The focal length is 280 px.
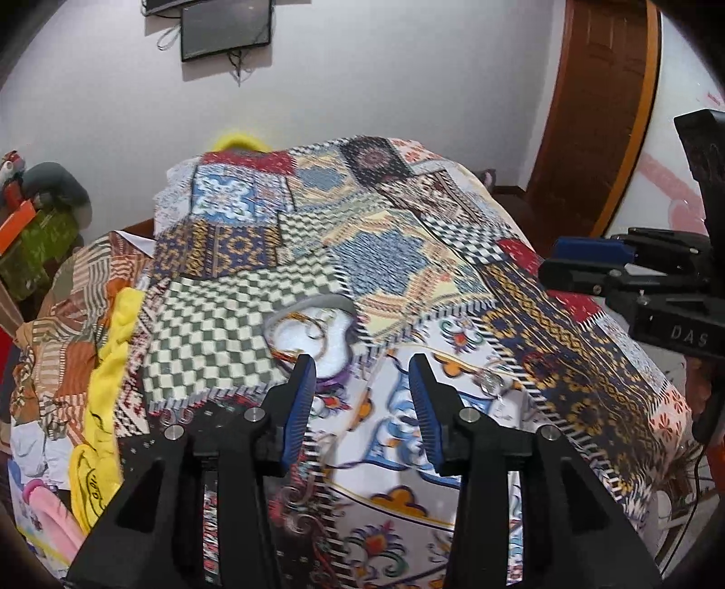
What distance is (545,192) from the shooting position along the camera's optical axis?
5.411 feet

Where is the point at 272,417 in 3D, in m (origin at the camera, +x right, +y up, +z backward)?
(-0.028, -0.039, -0.077)

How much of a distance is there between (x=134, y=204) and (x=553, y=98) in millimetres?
2743

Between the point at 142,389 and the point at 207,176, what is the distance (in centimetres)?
42.6

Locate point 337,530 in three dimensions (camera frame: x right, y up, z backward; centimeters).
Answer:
(-1.8, -16.5, -13.9)

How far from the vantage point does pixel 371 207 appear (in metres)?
0.467

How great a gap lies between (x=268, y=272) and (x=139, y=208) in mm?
1314

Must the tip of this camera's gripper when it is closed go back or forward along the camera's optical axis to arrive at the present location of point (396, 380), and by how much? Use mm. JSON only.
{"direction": "forward", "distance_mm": 100}

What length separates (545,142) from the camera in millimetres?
1518

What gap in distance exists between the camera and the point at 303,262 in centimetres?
39.4

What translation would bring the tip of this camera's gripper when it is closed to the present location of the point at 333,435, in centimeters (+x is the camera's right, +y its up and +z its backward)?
(-2.5, -8.5, -7.9)

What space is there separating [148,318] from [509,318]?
48.4 centimetres

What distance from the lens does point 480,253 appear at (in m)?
0.397

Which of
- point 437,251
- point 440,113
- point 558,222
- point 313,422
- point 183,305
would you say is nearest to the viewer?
point 313,422

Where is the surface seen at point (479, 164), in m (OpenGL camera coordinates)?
(0.811, 0.894, -1.685)

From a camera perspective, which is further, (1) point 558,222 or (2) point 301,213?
(1) point 558,222

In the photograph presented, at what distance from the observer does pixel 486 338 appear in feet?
0.854

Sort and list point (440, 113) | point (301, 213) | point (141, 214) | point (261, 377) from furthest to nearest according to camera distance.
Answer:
1. point (440, 113)
2. point (141, 214)
3. point (301, 213)
4. point (261, 377)

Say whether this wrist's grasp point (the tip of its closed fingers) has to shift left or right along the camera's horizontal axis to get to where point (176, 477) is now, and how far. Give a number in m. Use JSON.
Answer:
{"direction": "left", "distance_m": 0.047}

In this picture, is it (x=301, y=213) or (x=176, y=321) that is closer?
(x=176, y=321)

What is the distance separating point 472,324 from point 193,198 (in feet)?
1.656

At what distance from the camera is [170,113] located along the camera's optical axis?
839 mm

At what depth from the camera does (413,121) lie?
52.45 inches

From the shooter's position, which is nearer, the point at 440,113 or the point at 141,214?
the point at 141,214

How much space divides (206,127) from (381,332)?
51.01 inches

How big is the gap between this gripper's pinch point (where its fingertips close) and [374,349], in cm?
15.0

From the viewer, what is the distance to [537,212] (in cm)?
177.3
